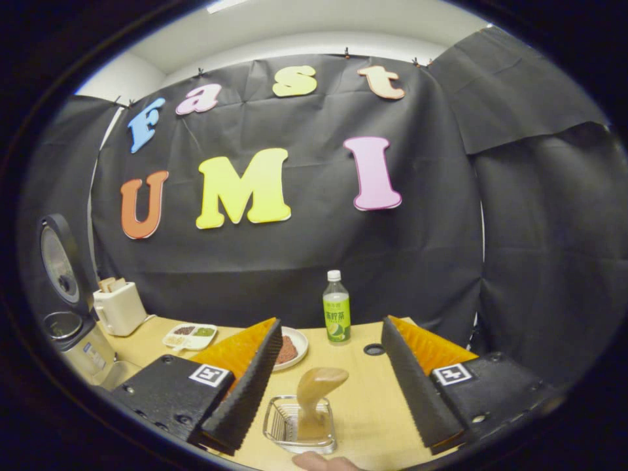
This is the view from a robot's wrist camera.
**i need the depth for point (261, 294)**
68.4 centimeters

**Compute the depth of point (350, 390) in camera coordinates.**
27.6 centimeters

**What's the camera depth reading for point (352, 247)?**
68.5 centimeters

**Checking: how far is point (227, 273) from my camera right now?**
68.4 centimeters

